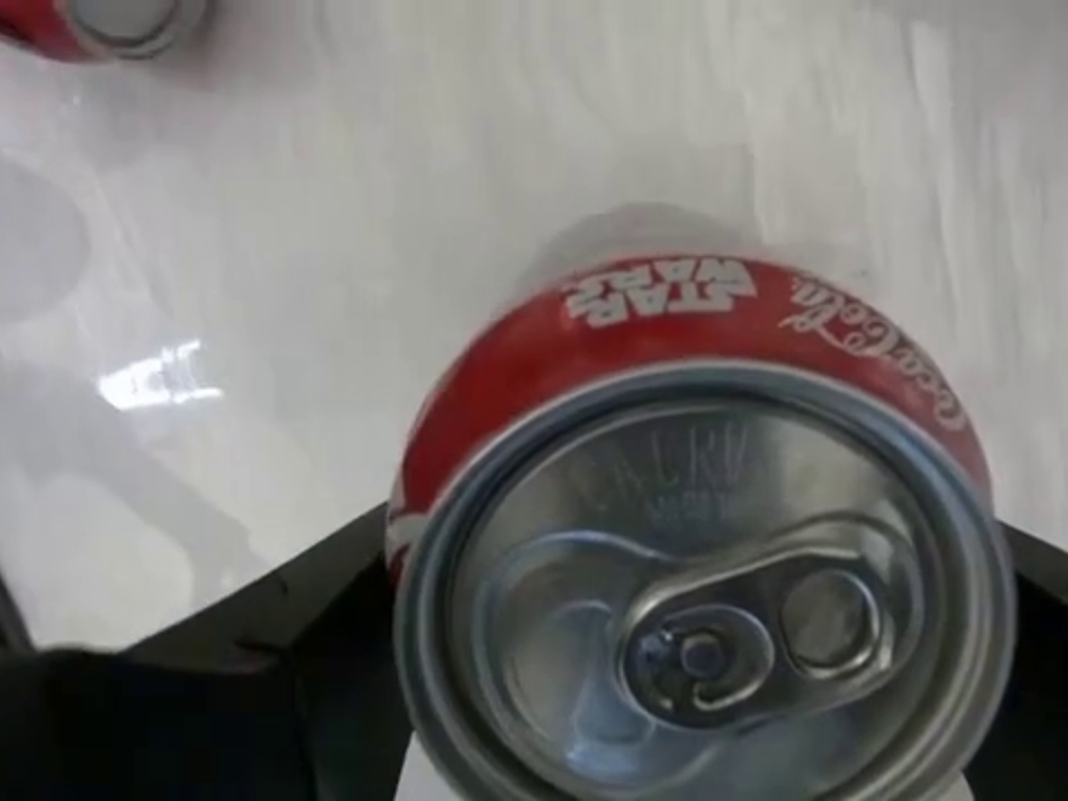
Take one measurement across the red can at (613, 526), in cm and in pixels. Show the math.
Actual size ≈ 6.2 cm
Opposite edges: (388, 526), (1000, 526)
Size in the image = 1000 − 388 = 612 px
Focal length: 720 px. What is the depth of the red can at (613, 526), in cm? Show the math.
Depth = focal length × actual size ÷ size in the image = 720 × 6.2 ÷ 612 = 7.3 cm
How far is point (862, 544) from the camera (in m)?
0.072
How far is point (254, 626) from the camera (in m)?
0.062
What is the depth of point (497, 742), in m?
0.078
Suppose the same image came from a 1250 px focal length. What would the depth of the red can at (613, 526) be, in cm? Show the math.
Depth = focal length × actual size ÷ size in the image = 1250 × 6.2 ÷ 612 = 12.7 cm
